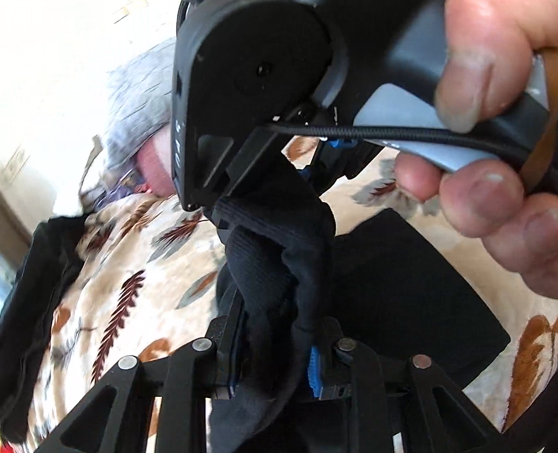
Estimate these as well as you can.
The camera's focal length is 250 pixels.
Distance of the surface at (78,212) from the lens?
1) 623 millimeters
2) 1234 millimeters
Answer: 1) 623 millimeters
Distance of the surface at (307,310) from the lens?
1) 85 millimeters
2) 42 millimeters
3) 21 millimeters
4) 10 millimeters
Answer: 1) 85 millimeters
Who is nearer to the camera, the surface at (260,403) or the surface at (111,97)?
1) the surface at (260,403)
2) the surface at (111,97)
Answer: 1) the surface at (260,403)
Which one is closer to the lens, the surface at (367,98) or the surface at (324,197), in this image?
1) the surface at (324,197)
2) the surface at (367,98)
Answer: 2) the surface at (367,98)
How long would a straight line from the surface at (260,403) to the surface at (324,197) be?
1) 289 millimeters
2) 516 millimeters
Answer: 1) 289 millimeters
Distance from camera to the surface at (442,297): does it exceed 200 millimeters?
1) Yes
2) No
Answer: 2) No
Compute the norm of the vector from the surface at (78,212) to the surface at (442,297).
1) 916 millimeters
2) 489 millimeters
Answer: 1) 916 millimeters
